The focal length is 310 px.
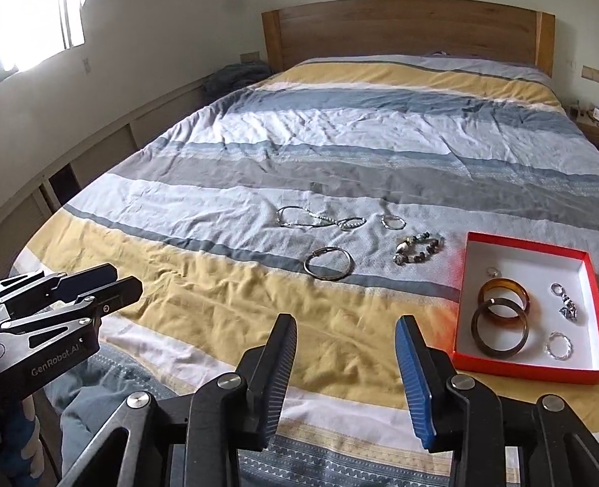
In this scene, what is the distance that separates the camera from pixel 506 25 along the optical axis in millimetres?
1147

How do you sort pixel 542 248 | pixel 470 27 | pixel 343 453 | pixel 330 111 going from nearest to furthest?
pixel 343 453 < pixel 542 248 < pixel 330 111 < pixel 470 27

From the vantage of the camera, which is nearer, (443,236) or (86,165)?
(443,236)

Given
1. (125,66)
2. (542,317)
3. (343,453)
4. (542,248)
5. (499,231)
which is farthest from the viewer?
(125,66)

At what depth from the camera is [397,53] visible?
1556 millimetres

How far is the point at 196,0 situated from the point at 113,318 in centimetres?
219.8

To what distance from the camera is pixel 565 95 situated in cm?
124.3

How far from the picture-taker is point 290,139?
2.895 ft

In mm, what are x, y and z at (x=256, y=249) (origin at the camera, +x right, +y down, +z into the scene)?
(-71, 9, 515)

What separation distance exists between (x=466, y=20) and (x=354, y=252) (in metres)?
1.726

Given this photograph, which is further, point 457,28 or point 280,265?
point 457,28

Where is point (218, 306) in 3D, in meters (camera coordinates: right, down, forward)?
(-0.117, 0.089, 0.426)

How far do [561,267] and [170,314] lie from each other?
0.597m

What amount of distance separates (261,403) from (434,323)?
0.332 meters

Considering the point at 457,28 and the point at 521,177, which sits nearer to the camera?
the point at 521,177

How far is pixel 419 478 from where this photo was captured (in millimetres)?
205

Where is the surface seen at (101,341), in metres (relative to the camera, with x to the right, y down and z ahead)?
(-0.324, 0.153, 0.409)

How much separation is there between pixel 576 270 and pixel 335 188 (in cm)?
47.0

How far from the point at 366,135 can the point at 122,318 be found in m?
0.760

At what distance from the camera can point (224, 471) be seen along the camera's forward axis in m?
0.048

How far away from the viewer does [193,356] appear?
0.369m

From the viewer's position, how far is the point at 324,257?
47.9 centimetres

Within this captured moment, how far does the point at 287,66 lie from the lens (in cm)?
190.2
